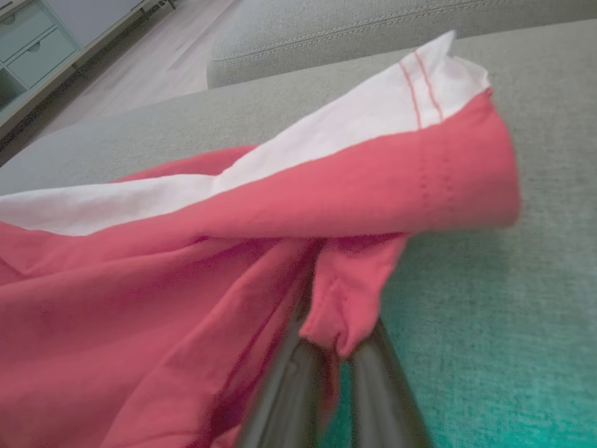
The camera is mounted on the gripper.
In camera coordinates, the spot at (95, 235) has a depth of 13.5 cm.
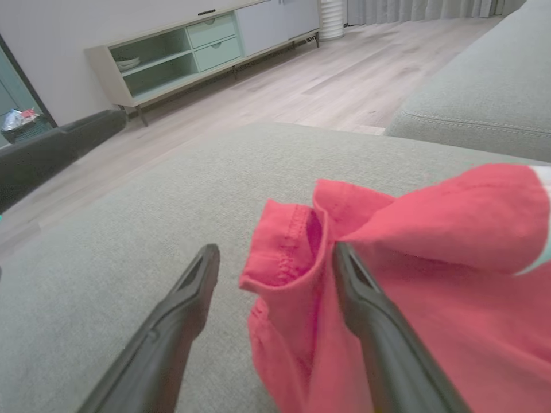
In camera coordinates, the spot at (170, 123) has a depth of 193.4 cm.
